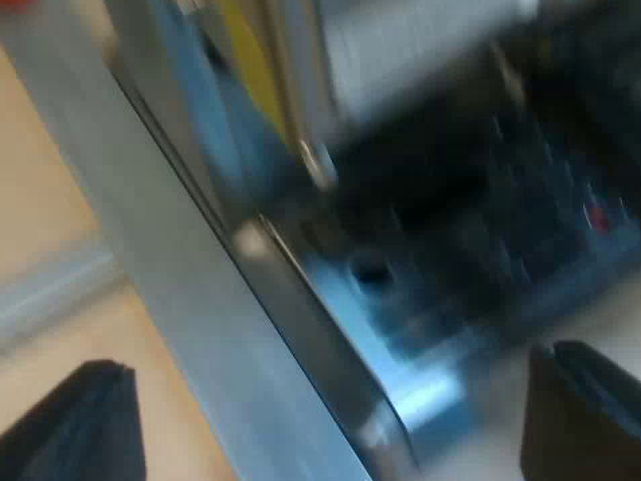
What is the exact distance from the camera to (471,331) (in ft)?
1.237

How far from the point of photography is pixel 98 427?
0.099 metres

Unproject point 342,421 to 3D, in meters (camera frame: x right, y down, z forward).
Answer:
(0.010, 0.081, 0.365)

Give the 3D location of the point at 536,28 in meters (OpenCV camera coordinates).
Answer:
(0.066, -0.065, 0.251)

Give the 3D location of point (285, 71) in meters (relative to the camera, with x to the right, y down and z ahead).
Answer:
(-0.009, -0.043, 0.207)

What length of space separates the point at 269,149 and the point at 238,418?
128mm

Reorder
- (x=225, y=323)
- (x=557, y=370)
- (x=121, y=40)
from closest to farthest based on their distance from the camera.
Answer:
(x=557, y=370)
(x=225, y=323)
(x=121, y=40)

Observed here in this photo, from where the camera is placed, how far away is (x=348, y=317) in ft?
1.266

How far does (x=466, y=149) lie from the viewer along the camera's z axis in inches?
17.00

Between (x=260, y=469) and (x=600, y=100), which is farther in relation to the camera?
(x=260, y=469)

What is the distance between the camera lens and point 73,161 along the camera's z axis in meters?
0.469

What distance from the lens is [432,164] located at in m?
0.429

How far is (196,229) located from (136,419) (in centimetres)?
31.8

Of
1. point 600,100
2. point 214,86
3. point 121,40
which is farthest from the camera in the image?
point 121,40

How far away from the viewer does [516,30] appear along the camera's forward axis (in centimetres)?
23.4

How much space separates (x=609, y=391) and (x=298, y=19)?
0.125 meters

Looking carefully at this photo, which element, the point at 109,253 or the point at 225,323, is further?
the point at 109,253

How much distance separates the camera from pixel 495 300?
1.259 ft

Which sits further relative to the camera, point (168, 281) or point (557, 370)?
point (168, 281)

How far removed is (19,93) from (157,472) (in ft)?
0.975

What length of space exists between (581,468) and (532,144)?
347 millimetres

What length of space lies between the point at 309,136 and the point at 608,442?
148 mm

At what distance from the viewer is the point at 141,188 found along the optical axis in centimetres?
45.2
